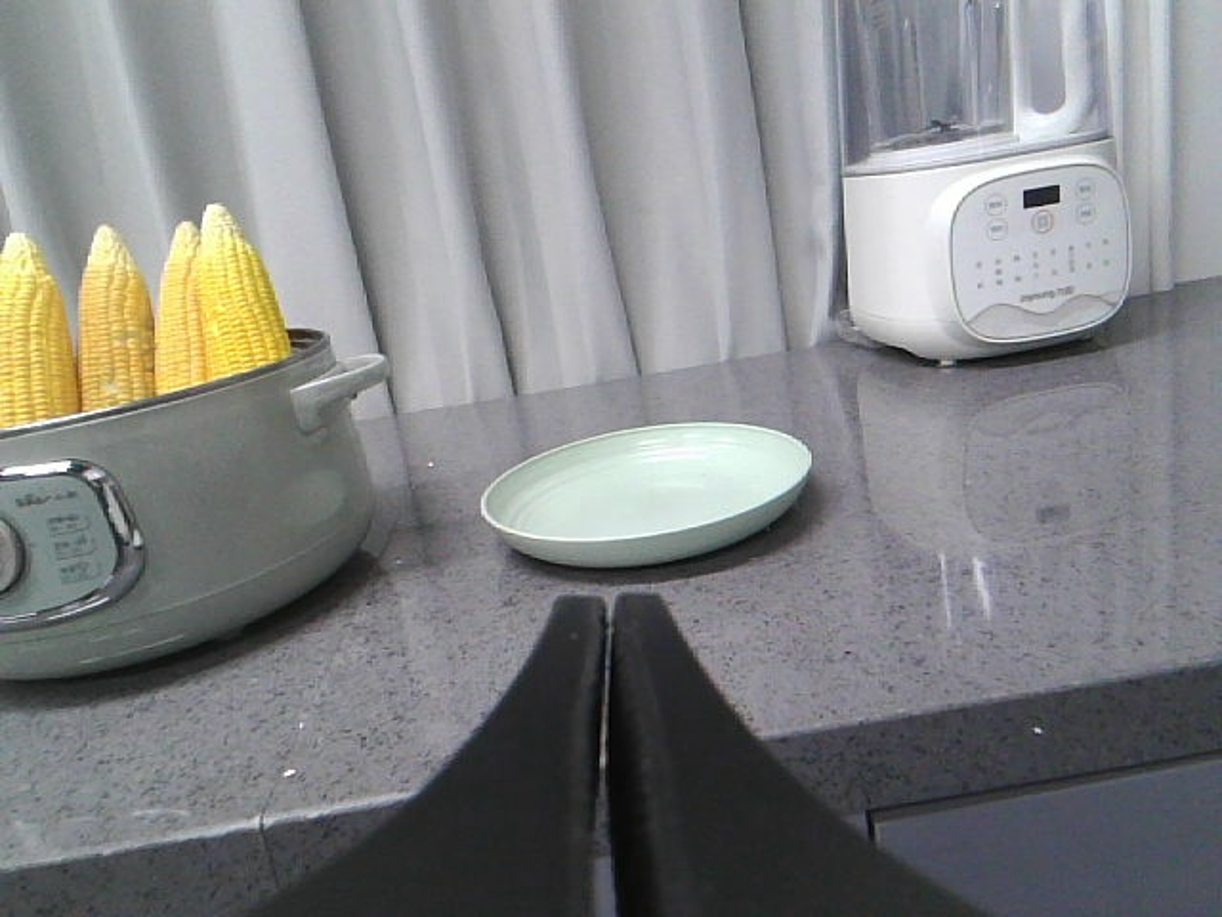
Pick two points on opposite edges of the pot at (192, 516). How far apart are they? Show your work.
True size ≈ 12.3 cm
Edges: (152, 399), (231, 630)
Size in the image = √((231 − 152)² + (630 − 399)²) = 244 px
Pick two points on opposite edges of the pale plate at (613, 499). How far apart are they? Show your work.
True size ≈ 18.9 cm
Edges: (484, 516), (806, 476)
Size in the image = √((806 − 484)² + (516 − 476)²) = 324 px
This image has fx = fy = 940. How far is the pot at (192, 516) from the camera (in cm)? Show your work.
Distance = focal length × true size ÷ size in the image = 940 × 12.3 ÷ 244 = 47.4 cm
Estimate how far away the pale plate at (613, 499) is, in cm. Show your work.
Distance = focal length × true size ÷ size in the image = 940 × 18.9 ÷ 324 = 54.8 cm
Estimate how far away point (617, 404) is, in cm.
87.4
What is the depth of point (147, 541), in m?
0.446
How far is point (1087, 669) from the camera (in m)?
0.362
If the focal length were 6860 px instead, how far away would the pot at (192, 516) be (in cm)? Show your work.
Distance = focal length × true size ÷ size in the image = 6860 × 12.3 ÷ 244 = 345.8 cm
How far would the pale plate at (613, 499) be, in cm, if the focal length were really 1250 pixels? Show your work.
Distance = focal length × true size ÷ size in the image = 1250 × 18.9 ÷ 324 = 72.9 cm
